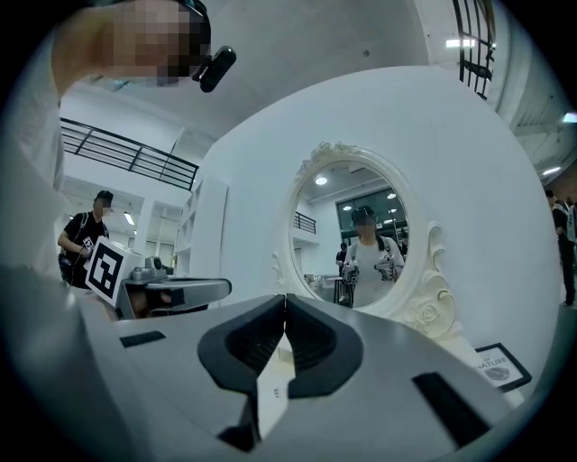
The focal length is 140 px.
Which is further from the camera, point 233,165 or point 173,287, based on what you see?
point 233,165

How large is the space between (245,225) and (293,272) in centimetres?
51.3

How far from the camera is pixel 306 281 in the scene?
0.542 meters

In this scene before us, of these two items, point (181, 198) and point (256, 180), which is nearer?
point (256, 180)

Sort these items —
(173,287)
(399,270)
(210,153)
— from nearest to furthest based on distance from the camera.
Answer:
(173,287), (399,270), (210,153)

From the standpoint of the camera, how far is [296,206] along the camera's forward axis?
2.097 ft

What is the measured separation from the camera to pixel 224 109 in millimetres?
3112

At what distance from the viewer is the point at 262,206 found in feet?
2.670

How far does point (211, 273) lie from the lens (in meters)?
0.950

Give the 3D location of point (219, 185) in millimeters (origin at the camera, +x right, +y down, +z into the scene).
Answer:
(-663, -405, 1162)

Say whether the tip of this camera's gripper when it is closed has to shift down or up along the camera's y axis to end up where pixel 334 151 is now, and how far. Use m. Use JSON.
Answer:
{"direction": "up", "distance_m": 0.368}

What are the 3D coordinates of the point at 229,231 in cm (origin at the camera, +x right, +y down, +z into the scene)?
(-48.1, 2.3, 102.3)

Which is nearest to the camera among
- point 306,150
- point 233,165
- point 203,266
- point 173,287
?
point 173,287

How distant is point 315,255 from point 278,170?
0.550 m

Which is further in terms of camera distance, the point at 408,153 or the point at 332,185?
the point at 332,185

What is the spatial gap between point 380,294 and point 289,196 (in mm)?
526

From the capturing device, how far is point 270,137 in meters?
0.954

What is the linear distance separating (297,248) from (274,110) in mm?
1305

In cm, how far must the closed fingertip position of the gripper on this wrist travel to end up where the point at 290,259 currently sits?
47.4

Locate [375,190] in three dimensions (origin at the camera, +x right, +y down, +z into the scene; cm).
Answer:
(30.6, -13.6, 43.5)

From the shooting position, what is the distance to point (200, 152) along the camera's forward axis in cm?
366.7

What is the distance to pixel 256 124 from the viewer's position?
1.209m

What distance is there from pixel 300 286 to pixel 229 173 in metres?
1.313

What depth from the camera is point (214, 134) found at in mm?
3647

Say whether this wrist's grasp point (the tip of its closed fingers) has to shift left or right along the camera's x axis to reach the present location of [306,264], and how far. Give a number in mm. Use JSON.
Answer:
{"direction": "right", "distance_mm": 78}

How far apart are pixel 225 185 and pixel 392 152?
1.305 metres

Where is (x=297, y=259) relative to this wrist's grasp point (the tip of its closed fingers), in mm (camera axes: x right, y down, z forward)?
(41, 84, 487)
